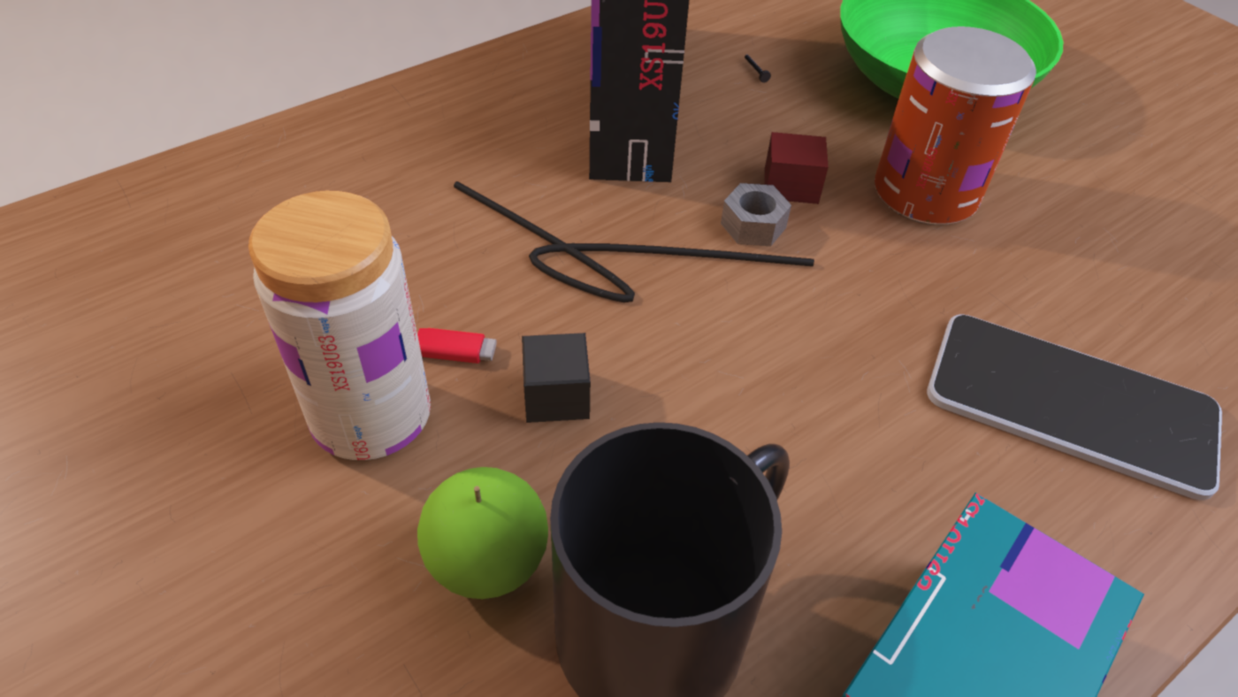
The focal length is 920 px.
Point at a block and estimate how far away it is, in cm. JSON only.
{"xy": [797, 166], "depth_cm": 61.6}
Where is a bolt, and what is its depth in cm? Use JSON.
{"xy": [762, 73], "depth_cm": 72.7}
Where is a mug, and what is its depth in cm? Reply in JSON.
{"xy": [662, 558], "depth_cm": 45.1}
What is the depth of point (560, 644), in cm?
39.9
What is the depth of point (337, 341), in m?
0.410
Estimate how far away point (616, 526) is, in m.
0.430
